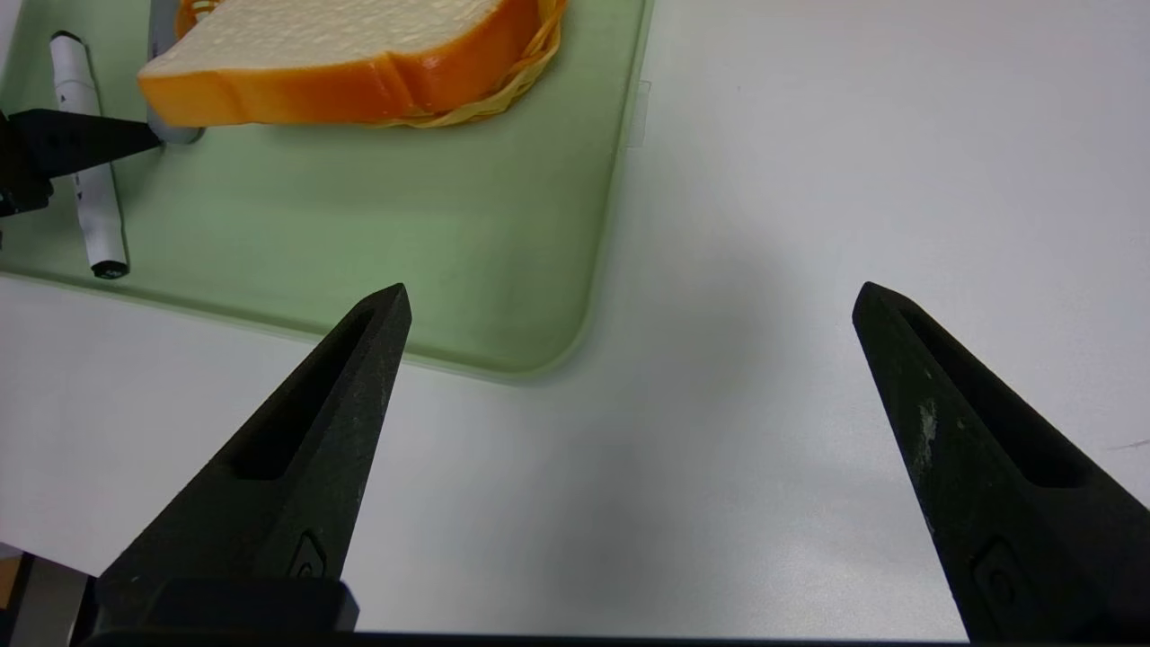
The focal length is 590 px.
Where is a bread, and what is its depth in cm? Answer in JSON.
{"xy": [281, 61], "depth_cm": 19.7}
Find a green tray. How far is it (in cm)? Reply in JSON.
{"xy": [289, 217], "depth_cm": 29.2}
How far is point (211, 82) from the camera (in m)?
0.203
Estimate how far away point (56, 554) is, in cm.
30.6
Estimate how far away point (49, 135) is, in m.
0.259
